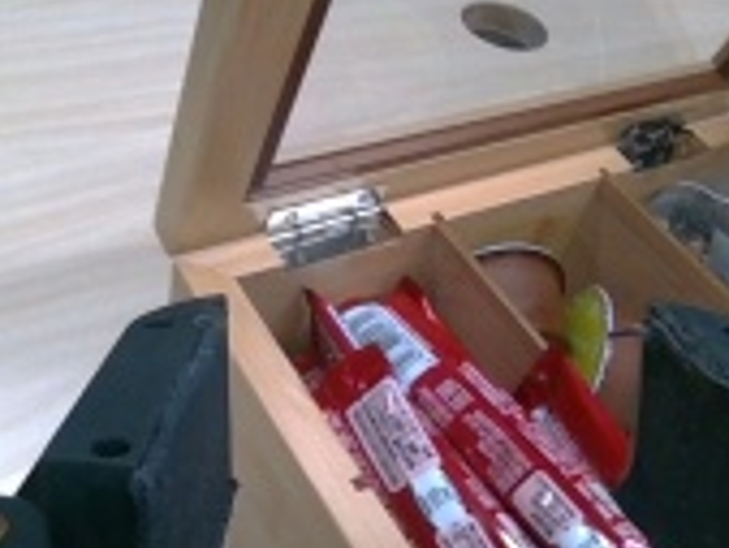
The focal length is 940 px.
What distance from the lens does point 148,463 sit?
0.073 m

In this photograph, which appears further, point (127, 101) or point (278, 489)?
point (127, 101)

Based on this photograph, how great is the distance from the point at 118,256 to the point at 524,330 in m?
0.163

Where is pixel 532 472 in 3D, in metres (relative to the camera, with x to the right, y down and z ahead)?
(0.040, 0.047, 0.221)

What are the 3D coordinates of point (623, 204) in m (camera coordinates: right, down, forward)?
(0.085, -0.022, 0.310)

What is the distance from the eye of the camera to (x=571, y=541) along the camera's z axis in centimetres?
20.7

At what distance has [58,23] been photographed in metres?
0.443

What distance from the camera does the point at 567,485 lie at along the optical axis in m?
0.218

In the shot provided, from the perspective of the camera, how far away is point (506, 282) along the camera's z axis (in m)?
0.292

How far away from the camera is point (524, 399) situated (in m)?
0.249

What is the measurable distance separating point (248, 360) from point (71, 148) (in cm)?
19.3

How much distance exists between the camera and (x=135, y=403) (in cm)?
8.1

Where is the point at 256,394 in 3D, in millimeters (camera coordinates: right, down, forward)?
(-26, 29, 221)

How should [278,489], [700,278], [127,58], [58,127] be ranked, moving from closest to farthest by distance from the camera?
1. [278,489]
2. [700,278]
3. [58,127]
4. [127,58]

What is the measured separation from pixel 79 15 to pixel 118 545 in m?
0.421

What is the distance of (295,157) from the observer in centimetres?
25.9

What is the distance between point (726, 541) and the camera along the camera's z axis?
84 mm

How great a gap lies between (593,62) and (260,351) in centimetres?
16.0

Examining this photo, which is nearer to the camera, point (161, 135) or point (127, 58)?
point (161, 135)

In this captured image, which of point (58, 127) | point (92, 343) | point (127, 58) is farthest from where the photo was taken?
point (127, 58)

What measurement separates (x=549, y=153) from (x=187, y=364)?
24.1 cm

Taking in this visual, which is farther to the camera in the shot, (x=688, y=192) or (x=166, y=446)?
(x=688, y=192)

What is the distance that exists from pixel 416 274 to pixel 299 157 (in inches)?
2.04
